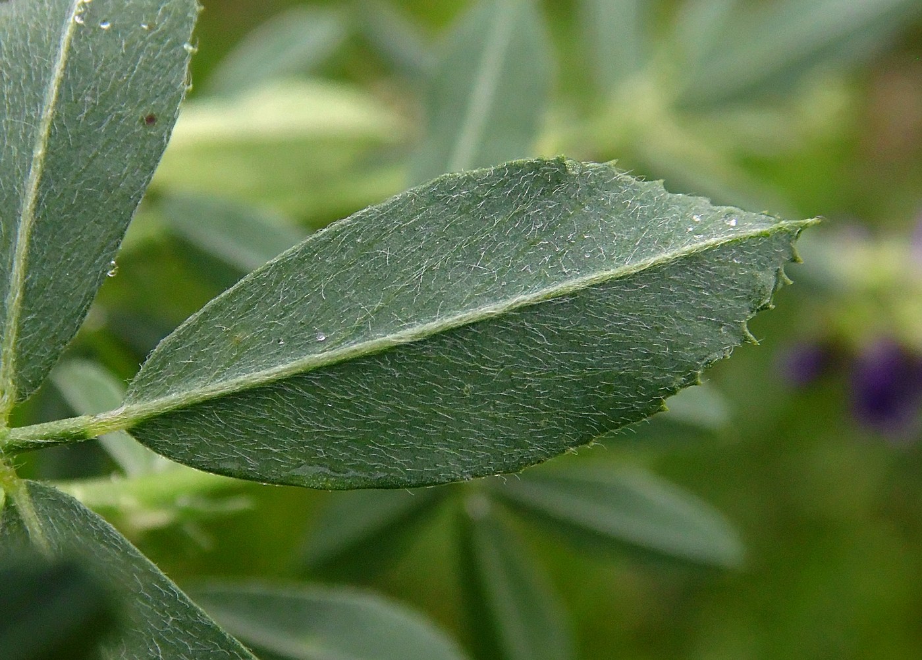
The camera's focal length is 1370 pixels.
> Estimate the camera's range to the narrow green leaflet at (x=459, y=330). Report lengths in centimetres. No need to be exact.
5
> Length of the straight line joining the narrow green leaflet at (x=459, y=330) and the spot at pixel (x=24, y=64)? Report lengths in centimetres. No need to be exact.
2
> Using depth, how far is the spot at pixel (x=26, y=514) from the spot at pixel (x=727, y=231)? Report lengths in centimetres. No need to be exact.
3
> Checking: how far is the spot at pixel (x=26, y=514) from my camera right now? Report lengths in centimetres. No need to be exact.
5
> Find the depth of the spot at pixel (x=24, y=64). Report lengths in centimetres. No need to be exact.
5
